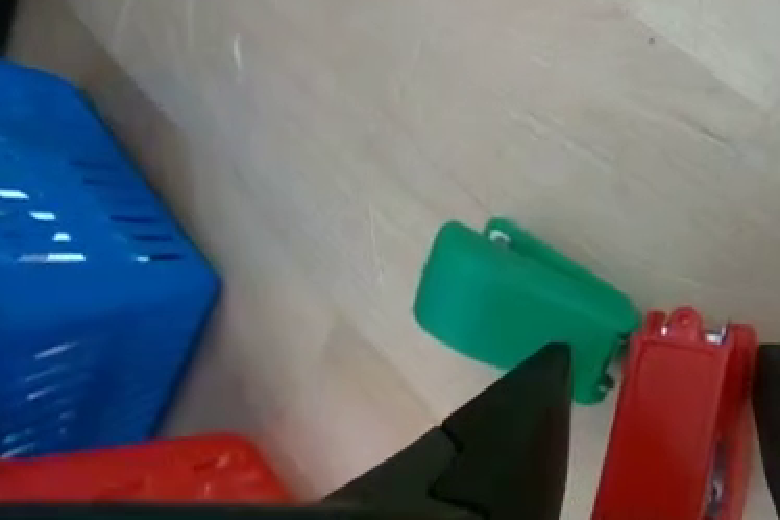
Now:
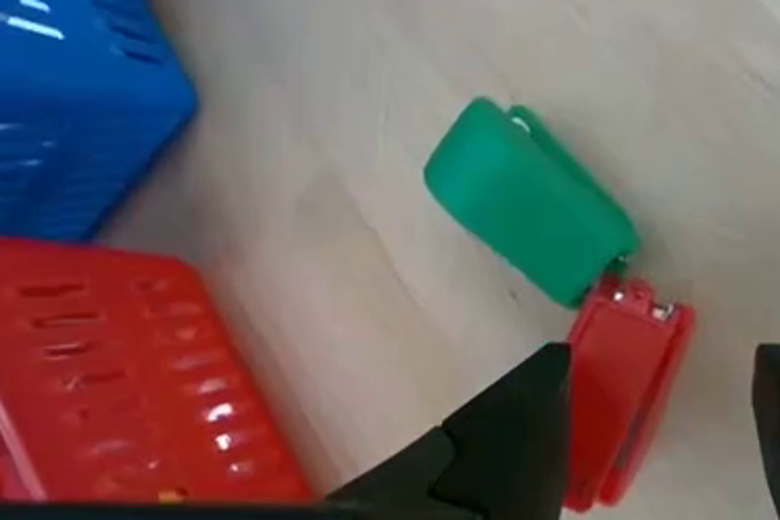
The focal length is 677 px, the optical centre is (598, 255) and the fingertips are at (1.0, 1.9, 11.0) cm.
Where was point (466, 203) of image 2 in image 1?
[460, 331]
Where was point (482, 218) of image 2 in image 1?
[480, 340]
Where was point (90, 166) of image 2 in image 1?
[135, 368]
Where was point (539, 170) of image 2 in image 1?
[523, 278]
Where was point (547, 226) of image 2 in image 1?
[536, 329]
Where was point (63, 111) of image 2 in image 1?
[95, 325]
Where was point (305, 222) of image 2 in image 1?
[332, 371]
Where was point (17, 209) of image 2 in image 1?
[78, 423]
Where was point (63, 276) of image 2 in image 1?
[128, 475]
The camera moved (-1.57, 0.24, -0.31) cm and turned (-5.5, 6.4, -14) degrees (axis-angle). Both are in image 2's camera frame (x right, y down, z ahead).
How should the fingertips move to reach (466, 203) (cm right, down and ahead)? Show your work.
Same point in image 1: (460, 331)
Lens distortion: small
Corrected for the turn = (460, 331) rotated by (5.5, -6.4, 14) degrees = (374, 222)
Parallax in x = 374 - 466 = -92 px
Pixels from centre = 374 - 598 = -224 px
Depth = (focal length * move right - pixels from centre * move ahead) / parallax = (677 * (-1.57) - (-224) * (-0.31)) / (-92) = (-1062.89 - 69.44) / (-92) = -1132.33 / (-92) = 12.3 cm
Right of the camera = (x - centre x) * depth / focal length = (466 - 598) * 12.3 / 677 = -2.4 cm
Down from the camera = (y - centre y) * depth / focal length = (203 - 255) * 12.3 / 677 = -0.9 cm
From the fingertips = (right, down, depth) - fingertips = (-2.4, -0.9, 12.3) - (1.0, 1.9, 11.0) = (-3.4, -2.8, 1.3) cm
Between the fingers? no
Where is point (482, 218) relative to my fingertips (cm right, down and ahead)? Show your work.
Same point in image 1: (480, 340)
Lens distortion: small
Corrected for the turn = (480, 340) rotated by (5.5, -6.4, 14) degrees = (392, 236)
Parallax in x = 392 - 482 = -90 px
Pixels from centre = 392 - 598 = -206 px
Depth = (focal length * move right - pixels from centre * move ahead) / parallax = (677 * (-1.57) - (-206) * (-0.31)) / (-90) = (-1062.89 - 63.86) / (-90) = -1126.75 / (-90) = 12.5 cm
Right of the camera = (x - centre x) * depth / focal length = (482 - 598) * 12.5 / 677 = -2.1 cm
Down from the camera = (y - centre y) * depth / focal length = (218 - 255) * 12.5 / 677 = -0.7 cm
From the fingertips = (right, down, depth) - fingertips = (-2.1, -0.7, 12.5) - (1.0, 1.9, 11.0) = (-3.1, -2.6, 1.5) cm
Between the fingers? no
